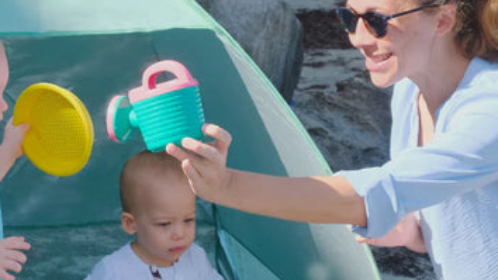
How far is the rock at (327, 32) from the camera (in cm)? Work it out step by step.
Opposite edges: (297, 13), (350, 47)
Actual size ≈ 30.1 cm
Apparent size = √((350 − 297)² + (47 − 13)²) = 63 px
Focal length ≈ 1200 px
Distance = focal length × actual size / apparent size = 1200 × 30.1 / 63 = 573.3 cm
